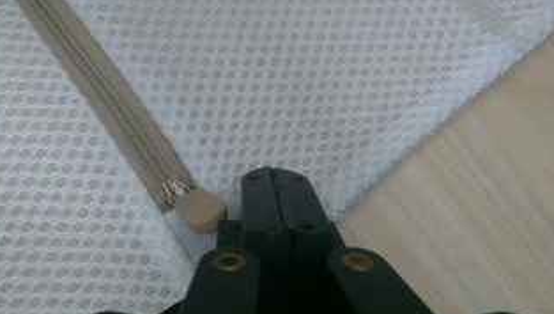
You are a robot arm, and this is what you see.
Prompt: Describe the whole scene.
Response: A white mesh item with a tan zipper lies on a light wood-grain surface. A dark gripper with its two fingers together reaches in from the bottom of the view, with its tips near the zipper pull.

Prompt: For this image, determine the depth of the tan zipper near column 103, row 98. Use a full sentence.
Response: The distance between the camera and the tan zipper near column 103, row 98 comes out to 112 millimetres.

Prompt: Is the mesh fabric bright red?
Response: No, the mesh fabric is white.

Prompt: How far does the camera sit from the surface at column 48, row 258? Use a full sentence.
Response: The camera is separated from the surface at column 48, row 258 by 100 millimetres.

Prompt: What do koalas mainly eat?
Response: Eucalyptus leaves

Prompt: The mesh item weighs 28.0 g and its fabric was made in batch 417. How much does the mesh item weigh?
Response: The mesh item weighs 28.0 g.

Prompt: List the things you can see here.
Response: Mesh fabric, zipper, wooden surface, black gripper

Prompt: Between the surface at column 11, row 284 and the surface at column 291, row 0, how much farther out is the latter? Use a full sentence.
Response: The extra depth of the surface at column 291, row 0 over the surface at column 11, row 284 is 32 millimetres.

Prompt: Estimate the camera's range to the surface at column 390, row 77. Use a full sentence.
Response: The camera sees the surface at column 390, row 77 at a depth of 128 millimetres.

